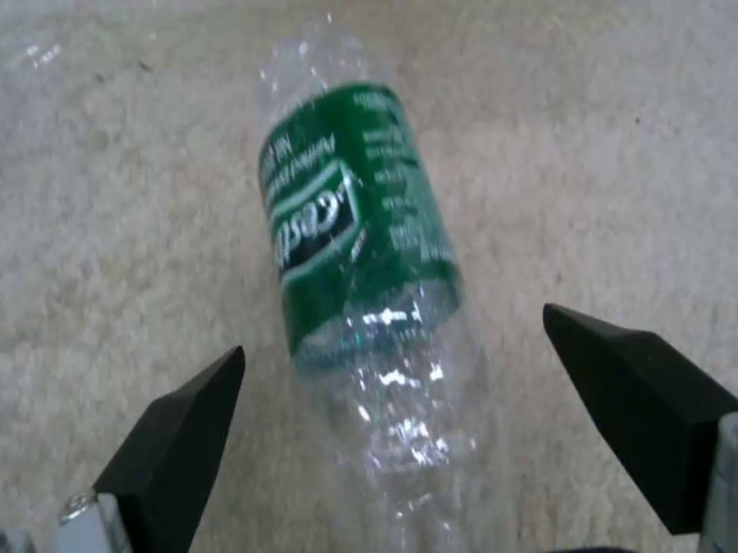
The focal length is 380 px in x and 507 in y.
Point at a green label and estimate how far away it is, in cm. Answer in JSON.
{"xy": [357, 233], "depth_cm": 10.0}
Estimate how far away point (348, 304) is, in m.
0.098
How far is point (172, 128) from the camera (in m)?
0.178
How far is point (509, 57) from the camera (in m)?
0.239
